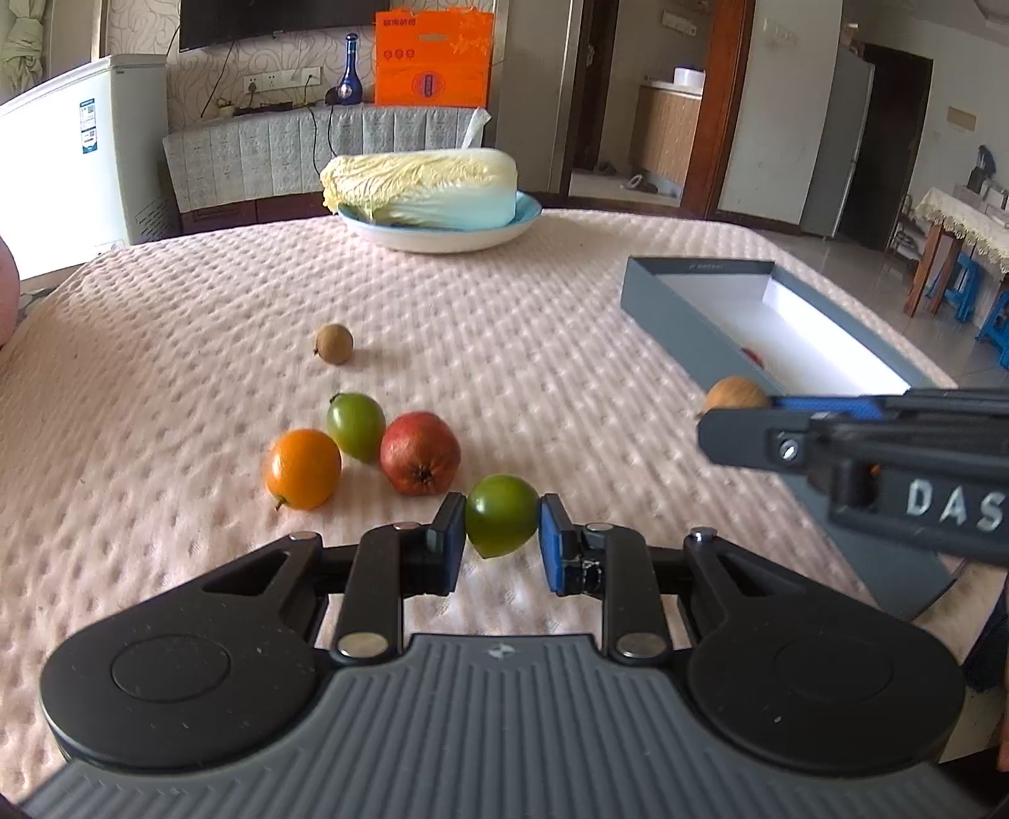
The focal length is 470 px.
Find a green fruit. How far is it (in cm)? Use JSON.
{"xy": [502, 514], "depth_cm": 14.4}
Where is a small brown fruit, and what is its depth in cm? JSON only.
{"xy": [333, 343], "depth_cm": 25.7}
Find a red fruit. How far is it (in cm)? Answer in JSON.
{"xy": [420, 453], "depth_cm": 18.3}
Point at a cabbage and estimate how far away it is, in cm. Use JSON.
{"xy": [422, 183], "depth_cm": 40.0}
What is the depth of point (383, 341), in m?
0.289
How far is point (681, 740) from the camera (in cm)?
4.1
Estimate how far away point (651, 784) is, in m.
0.035
